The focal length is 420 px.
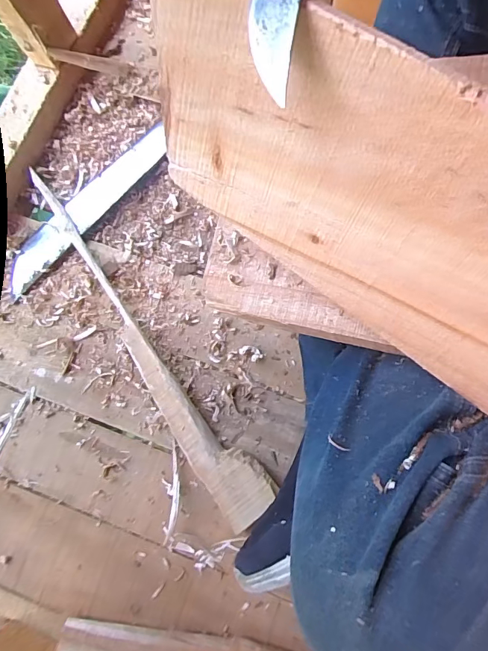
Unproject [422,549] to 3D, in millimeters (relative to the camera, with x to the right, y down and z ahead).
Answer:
(82, 103, 192)

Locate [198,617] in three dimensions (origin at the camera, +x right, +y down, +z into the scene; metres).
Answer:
(-0.041, 0.265, 0.379)

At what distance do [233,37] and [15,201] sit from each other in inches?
15.22

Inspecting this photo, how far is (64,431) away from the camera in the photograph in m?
0.423

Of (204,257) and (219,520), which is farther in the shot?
(204,257)

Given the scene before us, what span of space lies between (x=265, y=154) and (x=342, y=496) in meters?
0.188

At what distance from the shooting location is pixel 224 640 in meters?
0.370

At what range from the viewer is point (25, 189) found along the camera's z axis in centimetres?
48.4

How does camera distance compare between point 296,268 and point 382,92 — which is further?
point 296,268

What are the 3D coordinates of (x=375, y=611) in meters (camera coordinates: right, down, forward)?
(0.058, 0.126, 0.184)

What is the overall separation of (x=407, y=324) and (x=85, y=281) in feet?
1.138

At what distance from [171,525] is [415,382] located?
26.4 centimetres

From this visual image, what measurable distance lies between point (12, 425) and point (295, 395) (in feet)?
0.954

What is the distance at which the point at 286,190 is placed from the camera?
0.751 feet

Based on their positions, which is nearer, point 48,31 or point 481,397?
point 481,397

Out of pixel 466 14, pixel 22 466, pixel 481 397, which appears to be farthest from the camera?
pixel 22 466

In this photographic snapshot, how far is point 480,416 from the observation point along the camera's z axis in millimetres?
233

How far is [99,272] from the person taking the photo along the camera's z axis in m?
0.444

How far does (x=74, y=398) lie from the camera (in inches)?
16.87

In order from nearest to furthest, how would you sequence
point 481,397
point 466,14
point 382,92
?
point 382,92 < point 481,397 < point 466,14

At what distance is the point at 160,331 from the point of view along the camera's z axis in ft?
1.441

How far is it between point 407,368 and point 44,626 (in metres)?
0.392

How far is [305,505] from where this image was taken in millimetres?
240
